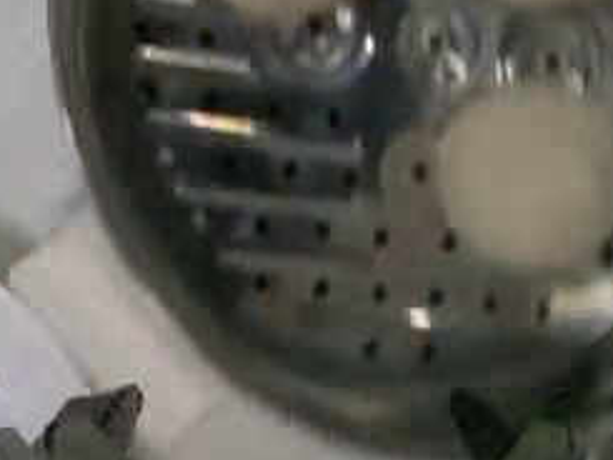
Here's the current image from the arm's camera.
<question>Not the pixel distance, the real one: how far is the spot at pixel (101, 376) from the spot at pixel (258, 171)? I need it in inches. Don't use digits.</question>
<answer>Four inches.</answer>
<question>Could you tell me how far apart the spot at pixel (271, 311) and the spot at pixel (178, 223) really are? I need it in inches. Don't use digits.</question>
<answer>Two inches.</answer>
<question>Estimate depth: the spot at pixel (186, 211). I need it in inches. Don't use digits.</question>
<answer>Thirteen inches.</answer>
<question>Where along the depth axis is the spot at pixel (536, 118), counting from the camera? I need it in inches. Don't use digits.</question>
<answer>Twelve inches.</answer>
